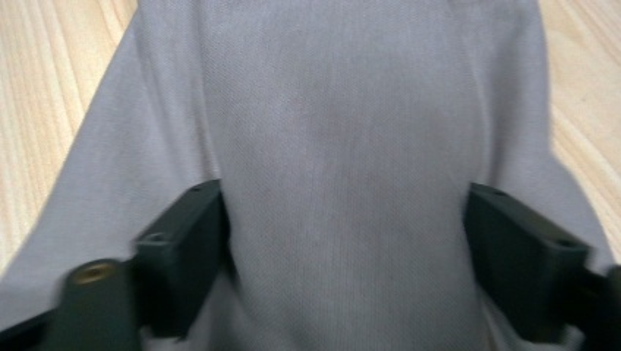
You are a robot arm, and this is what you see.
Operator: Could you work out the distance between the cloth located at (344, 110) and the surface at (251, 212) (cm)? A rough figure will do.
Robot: Roughly 4 centimeters.
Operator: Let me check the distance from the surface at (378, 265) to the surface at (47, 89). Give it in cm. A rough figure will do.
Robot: Roughly 14 centimeters.
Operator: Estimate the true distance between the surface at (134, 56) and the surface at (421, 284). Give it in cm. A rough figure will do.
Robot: Roughly 12 centimeters.
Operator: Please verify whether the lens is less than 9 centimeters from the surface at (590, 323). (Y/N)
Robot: Y.
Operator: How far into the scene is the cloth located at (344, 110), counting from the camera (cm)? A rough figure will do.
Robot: Roughly 9 centimeters.
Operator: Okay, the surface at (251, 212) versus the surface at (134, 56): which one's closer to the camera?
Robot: The surface at (251, 212).
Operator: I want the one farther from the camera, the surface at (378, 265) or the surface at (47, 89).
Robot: The surface at (47, 89).
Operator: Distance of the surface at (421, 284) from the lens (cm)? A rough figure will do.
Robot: Roughly 8 centimeters.
